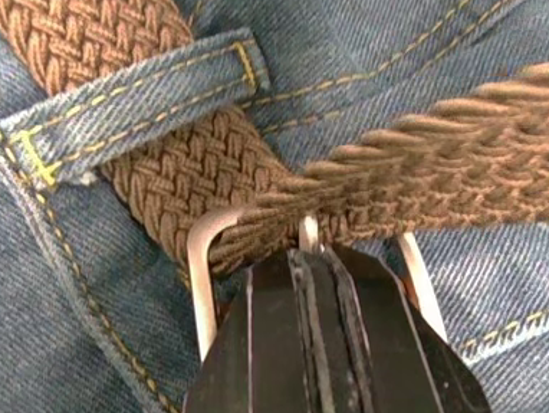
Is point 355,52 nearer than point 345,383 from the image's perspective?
No

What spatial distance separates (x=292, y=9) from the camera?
123 millimetres

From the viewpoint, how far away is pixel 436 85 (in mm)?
123

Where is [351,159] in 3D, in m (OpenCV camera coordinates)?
(0.010, -0.006, 0.072)

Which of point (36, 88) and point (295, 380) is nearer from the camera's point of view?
point (295, 380)

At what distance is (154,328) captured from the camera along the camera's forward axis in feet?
0.32

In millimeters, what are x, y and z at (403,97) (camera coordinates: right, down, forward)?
(28, -23, 122)

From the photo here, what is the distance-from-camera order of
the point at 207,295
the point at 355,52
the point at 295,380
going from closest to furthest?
the point at 295,380, the point at 207,295, the point at 355,52

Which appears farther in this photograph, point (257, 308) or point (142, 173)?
point (142, 173)

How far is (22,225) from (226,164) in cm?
4.2

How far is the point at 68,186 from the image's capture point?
0.335 feet

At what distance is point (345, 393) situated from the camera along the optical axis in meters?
0.06

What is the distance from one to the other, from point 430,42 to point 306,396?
9.8 centimetres

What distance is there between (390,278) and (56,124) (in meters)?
0.06

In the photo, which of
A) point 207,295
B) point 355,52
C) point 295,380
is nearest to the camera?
point 295,380

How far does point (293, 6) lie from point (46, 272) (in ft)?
0.25

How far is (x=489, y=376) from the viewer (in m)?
0.10

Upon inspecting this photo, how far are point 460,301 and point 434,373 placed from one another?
45mm

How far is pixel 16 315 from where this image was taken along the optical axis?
0.10 m

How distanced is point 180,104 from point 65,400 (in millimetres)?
57

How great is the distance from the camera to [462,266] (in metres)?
0.11

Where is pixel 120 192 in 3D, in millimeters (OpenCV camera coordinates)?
(-28, -3, 104)

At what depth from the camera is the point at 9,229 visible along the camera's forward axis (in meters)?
0.11
